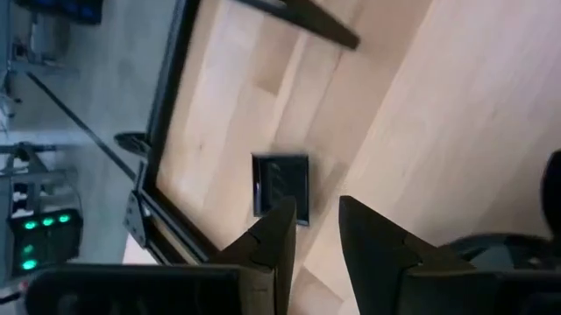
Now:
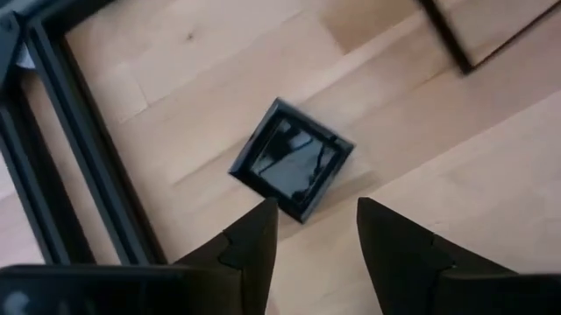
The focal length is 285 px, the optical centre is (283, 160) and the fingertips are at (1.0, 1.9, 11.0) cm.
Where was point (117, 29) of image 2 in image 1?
[171, 165]
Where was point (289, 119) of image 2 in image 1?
[271, 160]
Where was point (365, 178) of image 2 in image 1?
[336, 168]
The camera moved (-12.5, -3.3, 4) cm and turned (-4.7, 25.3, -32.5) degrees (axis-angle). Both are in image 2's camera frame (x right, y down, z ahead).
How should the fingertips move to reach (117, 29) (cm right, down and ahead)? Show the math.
Same point in image 1: (171, 165)
Lens distortion: small
Corrected for the turn = (171, 165) rotated by (4.7, -25.3, 32.5) degrees = (17, 14)
Disparity in x = 17 - 117 = -100 px
Pixels from centre = 17 - 283 = -266 px
Depth = (focal length · move right - pixels from centre · move ahead) / disparity = (285 · (-12.5) - (-266) · 4) / (-100) = (-3562.5 - (-1064)) / (-100) = -2498.5 / (-100) = 25.0 cm
Right of the camera ≈ -14.7 cm
Down from the camera ≈ -11.6 cm
From the fingertips = (right, down, depth) - fingertips = (-14.7, -11.6, 25.0) - (1.0, 1.9, 11.0) = (-15.7, -13.5, 14.0) cm
If I closed now, would that point be between the fingertips? no
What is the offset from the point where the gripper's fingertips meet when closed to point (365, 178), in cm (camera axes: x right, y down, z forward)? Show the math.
Same point in image 1: (336, 168)
Lens distortion: small
Corrected for the turn = (336, 168) rotated by (4.7, -25.3, 32.5) degrees = (208, 137)
Disparity in x = 208 - 365 = -157 px
Pixels from centre = 208 - 283 = -75 px
Depth = (focal length · move right - pixels from centre · move ahead) / disparity = (285 · (-12.5) - (-75) · 4) / (-157) = (-3562.5 - (-300)) / (-157) = -3262.5 / (-157) = 20.8 cm
Right of the camera = (x - centre x) · depth / focal length = (365 - 283) · 20.8 / 285 = 6.0 cm
Down from the camera = (y - centre y) · depth / focal length = (178 - 160) · 20.8 / 285 = 1.3 cm
From the fingertips = (right, down, depth) - fingertips = (6.0, 1.3, 20.8) - (1.0, 1.9, 11.0) = (5.0, -0.6, 9.8) cm
If I closed now, would that point be between the fingertips? no
